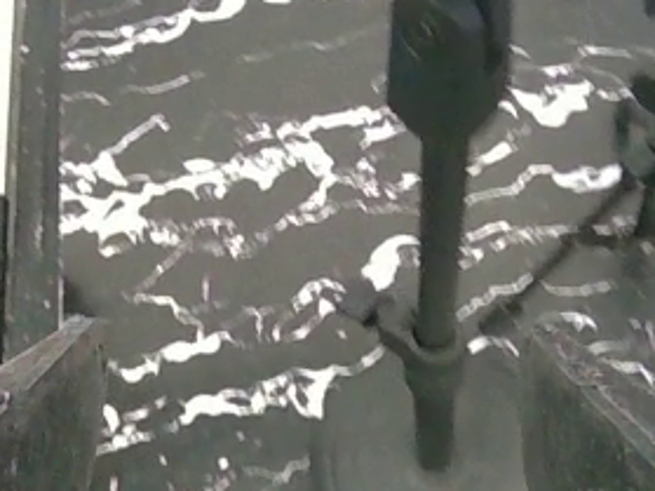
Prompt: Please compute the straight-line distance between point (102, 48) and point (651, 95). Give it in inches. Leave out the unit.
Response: 14.8

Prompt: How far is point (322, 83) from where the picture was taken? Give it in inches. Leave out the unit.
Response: 21.8

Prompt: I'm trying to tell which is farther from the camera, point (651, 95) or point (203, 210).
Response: point (203, 210)

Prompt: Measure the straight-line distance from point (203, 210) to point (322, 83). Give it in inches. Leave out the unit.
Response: 4.3

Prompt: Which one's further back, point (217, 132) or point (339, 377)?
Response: point (217, 132)

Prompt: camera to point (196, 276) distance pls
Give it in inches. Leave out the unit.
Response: 19.6

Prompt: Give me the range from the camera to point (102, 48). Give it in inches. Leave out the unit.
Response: 23.3

